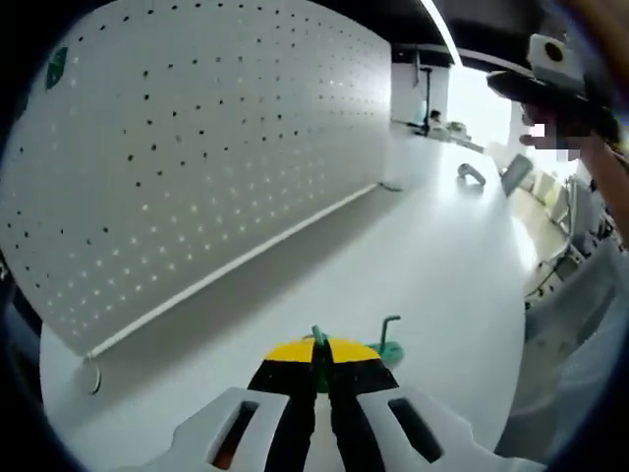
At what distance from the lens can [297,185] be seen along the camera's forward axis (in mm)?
299

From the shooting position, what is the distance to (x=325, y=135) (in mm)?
296

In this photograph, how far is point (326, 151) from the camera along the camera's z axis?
31.3cm

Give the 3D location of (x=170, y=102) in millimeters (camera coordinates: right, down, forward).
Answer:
(-136, -128, 125)

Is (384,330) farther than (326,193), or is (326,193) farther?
(326,193)

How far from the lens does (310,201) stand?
0.335 meters

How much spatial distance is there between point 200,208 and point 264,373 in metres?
0.193

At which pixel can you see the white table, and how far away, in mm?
(432,265), 262 mm

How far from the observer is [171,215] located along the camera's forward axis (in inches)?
7.00

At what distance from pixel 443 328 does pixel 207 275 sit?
0.290 m

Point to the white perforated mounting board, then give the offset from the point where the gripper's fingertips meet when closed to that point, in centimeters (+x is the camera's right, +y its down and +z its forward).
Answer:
(197,147), offset (-11.9, -14.4, 4.6)

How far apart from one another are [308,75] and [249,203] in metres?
0.194

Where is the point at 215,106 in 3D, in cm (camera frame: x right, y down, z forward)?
(-10.4, -13.6, 16.2)

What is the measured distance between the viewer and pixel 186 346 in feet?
0.552

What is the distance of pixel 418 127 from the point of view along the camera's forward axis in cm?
165.3

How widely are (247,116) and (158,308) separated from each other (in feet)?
0.829

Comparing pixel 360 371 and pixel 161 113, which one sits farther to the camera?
pixel 161 113

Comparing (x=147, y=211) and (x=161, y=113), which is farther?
(x=147, y=211)

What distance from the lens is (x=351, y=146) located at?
1.165ft
